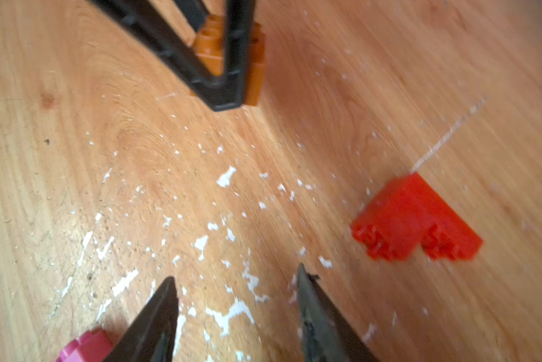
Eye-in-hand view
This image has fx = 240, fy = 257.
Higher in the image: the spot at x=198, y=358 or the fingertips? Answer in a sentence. In the image, the fingertips appear higher than the spot at x=198, y=358.
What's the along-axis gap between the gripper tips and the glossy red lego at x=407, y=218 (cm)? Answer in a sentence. The approach-axis offset between the TCP and the glossy red lego at x=407, y=218 is 7.3 cm.
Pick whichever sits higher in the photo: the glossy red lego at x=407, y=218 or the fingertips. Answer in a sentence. In the photo, the glossy red lego at x=407, y=218 appears higher than the fingertips.
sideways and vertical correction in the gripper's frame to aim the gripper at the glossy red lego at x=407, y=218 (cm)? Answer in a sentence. To line the gripper up with the glossy red lego at x=407, y=218 in its own frame, it should move 12.3 cm right and 2.9 cm down.
